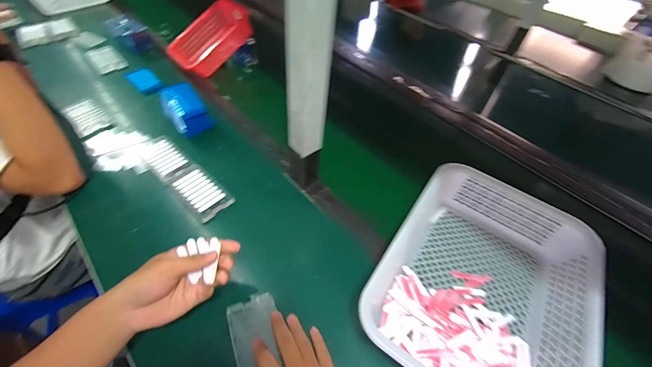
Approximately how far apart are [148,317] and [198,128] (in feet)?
1.379

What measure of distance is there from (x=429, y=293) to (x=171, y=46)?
88.5cm

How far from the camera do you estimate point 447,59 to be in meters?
2.420

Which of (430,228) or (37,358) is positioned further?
(430,228)

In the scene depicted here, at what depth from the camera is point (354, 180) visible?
81.3 centimetres

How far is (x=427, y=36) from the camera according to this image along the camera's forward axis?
2163 mm

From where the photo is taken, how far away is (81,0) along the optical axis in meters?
0.976

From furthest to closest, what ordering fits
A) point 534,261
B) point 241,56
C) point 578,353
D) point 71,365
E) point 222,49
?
point 241,56 → point 222,49 → point 534,261 → point 578,353 → point 71,365

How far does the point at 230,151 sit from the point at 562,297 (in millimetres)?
639

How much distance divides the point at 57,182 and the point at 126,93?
13.02 inches

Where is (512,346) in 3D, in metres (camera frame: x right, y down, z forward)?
(0.266, 0.232, 0.408)

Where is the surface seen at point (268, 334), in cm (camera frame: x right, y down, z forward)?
(-7.7, 20.1, 38.0)

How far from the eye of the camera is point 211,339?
1.407ft

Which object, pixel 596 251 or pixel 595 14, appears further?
pixel 595 14

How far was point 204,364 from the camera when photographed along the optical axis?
1.354 feet

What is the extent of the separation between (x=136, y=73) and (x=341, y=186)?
2.072ft

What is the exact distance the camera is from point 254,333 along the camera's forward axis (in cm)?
38.5

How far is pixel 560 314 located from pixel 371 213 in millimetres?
463

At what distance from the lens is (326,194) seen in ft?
1.845

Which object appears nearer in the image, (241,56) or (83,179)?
(83,179)

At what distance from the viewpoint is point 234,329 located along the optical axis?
0.398 m

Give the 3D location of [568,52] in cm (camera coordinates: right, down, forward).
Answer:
(107.5, -57.8, 126.8)

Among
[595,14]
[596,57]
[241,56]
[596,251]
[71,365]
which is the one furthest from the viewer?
[595,14]
